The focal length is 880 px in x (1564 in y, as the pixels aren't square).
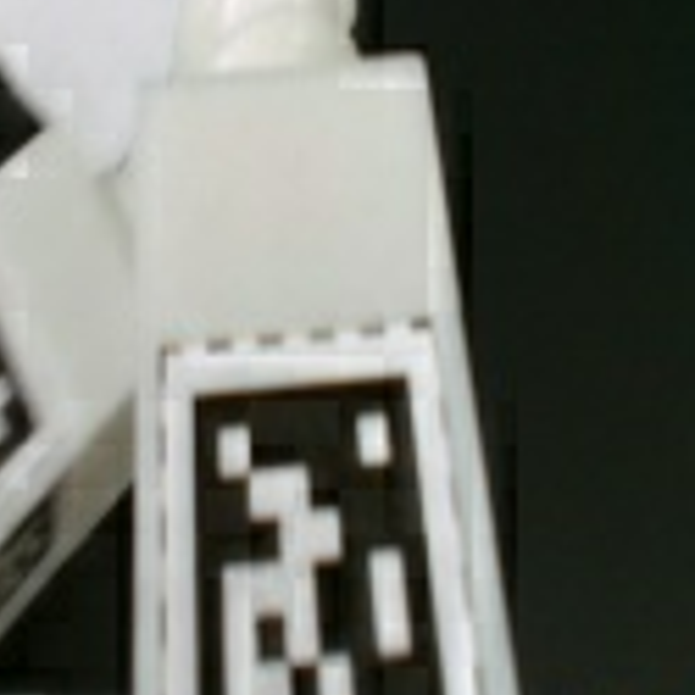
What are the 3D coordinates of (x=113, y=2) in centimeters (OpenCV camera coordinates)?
(-5.3, -4.4, 19.4)

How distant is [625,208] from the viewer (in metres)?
0.228

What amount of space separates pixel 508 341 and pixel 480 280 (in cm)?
1.0

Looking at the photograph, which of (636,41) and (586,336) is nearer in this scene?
(586,336)

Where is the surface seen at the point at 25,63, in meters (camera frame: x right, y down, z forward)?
(-0.069, -0.034, 0.183)

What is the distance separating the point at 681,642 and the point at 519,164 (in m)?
0.071

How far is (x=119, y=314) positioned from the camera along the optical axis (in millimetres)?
144

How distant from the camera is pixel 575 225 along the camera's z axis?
221 millimetres

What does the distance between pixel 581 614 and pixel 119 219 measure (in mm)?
106

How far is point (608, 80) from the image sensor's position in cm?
23.9

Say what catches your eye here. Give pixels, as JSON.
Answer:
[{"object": "white held leg", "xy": [286, 358]}]

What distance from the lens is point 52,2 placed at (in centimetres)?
18.9

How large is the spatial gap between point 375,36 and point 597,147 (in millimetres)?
60

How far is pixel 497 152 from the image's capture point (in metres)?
0.219

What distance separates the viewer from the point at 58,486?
0.447 ft

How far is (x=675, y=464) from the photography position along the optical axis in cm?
20.9

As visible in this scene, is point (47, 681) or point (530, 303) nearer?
point (47, 681)

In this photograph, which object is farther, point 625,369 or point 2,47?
point 625,369
